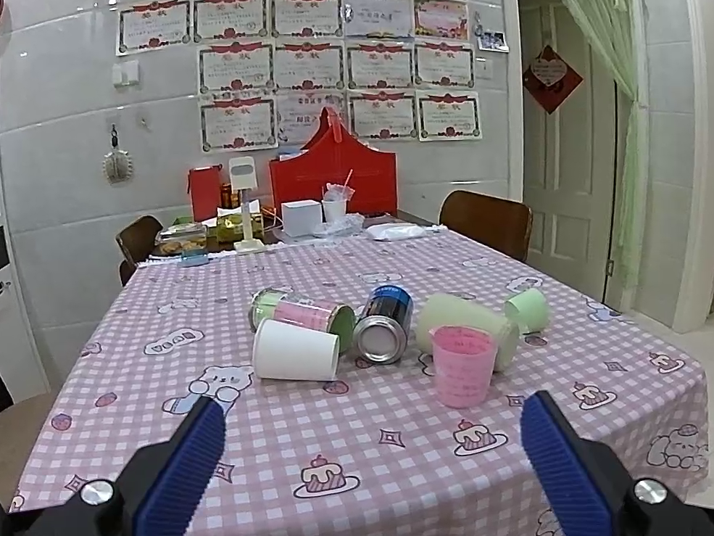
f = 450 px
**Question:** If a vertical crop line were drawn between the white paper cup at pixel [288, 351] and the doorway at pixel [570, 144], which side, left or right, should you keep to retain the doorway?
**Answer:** right

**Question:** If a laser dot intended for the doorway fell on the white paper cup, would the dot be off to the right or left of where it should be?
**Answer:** left

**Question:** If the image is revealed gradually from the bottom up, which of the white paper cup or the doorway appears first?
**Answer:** the white paper cup

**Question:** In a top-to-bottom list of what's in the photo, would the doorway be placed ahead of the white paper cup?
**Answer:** yes

